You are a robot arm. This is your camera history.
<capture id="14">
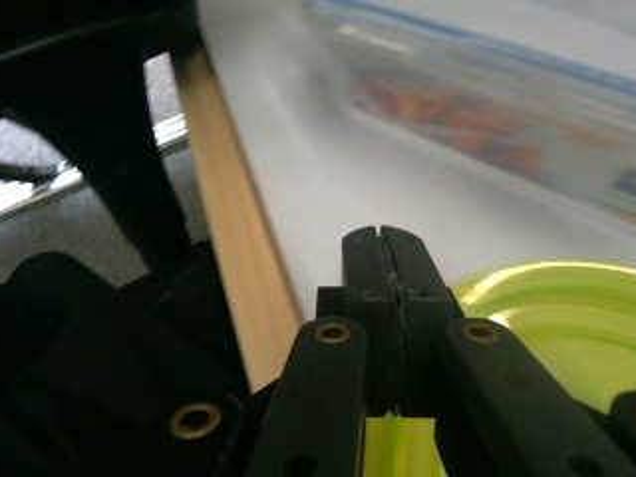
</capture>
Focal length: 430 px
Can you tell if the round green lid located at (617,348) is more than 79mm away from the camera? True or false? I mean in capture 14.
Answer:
true
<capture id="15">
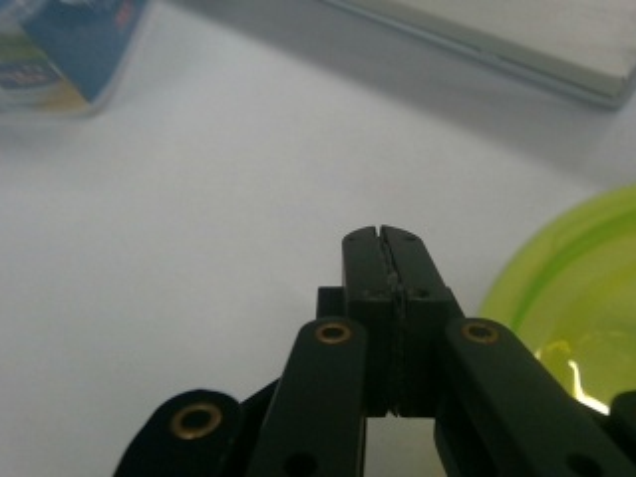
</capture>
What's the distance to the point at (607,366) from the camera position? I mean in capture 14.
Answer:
roughly 139mm
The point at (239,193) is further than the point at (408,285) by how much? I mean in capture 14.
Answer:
roughly 138mm
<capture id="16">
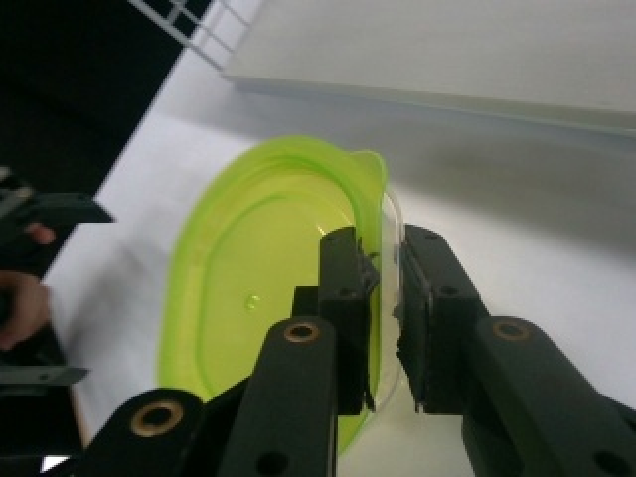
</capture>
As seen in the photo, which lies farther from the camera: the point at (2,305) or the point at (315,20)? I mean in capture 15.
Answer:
the point at (315,20)
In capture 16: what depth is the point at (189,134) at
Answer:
roughly 365mm
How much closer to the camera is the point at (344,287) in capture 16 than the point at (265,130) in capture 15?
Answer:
124mm
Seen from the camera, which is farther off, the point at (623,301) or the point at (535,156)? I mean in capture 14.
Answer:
the point at (535,156)
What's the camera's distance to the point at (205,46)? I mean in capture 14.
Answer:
roughly 290mm
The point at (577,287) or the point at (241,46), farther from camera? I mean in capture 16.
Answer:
the point at (241,46)
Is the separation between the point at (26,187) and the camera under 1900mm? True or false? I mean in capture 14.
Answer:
true
